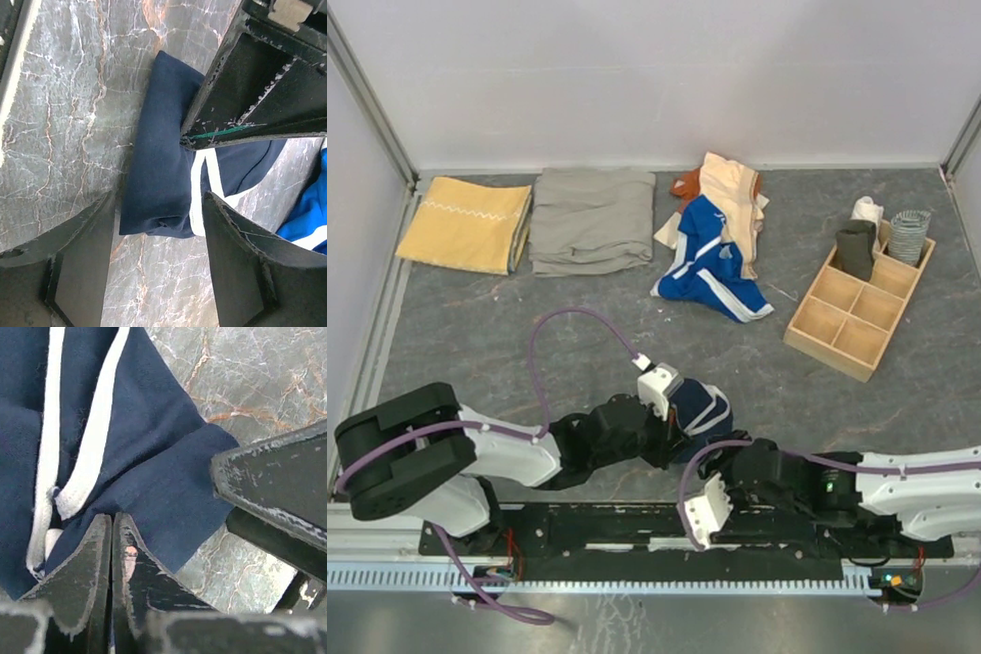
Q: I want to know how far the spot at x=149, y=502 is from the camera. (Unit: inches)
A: 6.0 in
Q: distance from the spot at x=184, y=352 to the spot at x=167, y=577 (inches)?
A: 4.8 in
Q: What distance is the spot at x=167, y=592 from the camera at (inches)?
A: 3.3 in
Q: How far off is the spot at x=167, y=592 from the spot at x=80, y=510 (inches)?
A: 2.8 in
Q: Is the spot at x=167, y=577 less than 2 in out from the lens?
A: nope
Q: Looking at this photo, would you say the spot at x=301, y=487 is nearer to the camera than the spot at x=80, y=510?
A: yep
